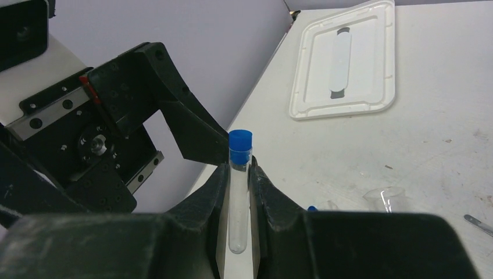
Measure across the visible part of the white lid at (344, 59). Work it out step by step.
Actual size ≈ 21.9 cm
Edges: (298, 60), (394, 59)
Apparent size = sqrt((394 - 298)^2 + (60 - 59)^2) = 96 px
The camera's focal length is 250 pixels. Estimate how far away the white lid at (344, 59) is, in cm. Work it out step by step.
Distance from the camera = focal length * actual size / apparent size = 250 * 21.9 / 96 = 57.0 cm
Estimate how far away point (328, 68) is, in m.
0.579
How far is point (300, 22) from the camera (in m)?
0.713
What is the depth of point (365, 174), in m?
0.436
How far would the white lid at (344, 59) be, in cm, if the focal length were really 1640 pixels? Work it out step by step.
Distance from the camera = focal length * actual size / apparent size = 1640 * 21.9 / 96 = 374.1 cm
